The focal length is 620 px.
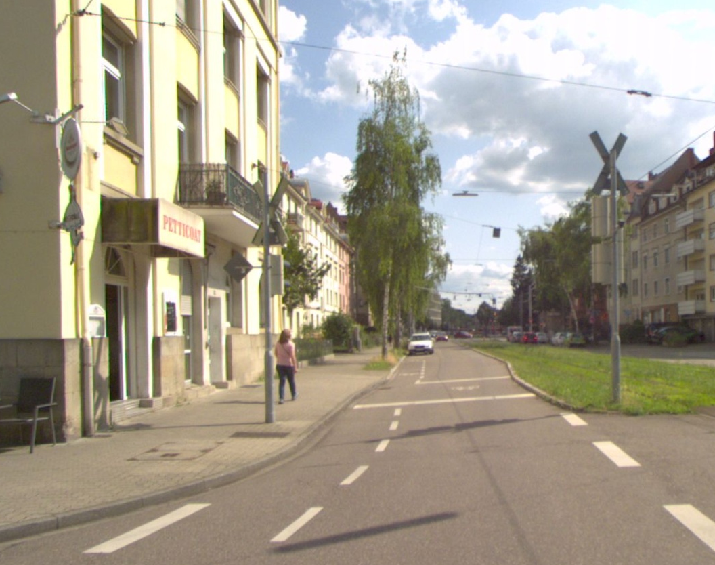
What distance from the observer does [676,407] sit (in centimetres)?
1098

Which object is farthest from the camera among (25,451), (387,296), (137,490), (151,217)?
(387,296)

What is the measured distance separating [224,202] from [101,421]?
5637mm

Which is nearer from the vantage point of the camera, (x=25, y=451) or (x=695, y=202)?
(x=25, y=451)

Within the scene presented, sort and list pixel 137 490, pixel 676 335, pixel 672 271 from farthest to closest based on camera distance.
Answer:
pixel 672 271, pixel 676 335, pixel 137 490

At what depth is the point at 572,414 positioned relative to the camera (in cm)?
1086

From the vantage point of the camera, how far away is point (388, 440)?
33.4ft

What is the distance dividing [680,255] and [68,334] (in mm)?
57788

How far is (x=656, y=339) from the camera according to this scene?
4881 cm

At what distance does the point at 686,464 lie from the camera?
6692 millimetres

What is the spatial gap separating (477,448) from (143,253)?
310 inches

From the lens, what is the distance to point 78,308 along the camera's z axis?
413 inches

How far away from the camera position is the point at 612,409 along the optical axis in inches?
420

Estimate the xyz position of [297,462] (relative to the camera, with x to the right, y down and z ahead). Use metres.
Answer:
(-0.79, 2.61, 9.00)

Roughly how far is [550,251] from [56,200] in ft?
195

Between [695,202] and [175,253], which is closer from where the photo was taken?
[175,253]

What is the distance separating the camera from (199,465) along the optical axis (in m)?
8.62

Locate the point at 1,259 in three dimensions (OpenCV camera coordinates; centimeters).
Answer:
(-500, -26, 1021)

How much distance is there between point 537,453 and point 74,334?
24.0ft

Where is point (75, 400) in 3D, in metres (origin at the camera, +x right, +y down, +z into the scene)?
(-4.15, 1.85, 10.29)

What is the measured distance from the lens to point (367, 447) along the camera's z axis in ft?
32.0

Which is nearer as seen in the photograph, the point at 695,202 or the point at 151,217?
the point at 151,217

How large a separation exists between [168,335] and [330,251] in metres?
60.8
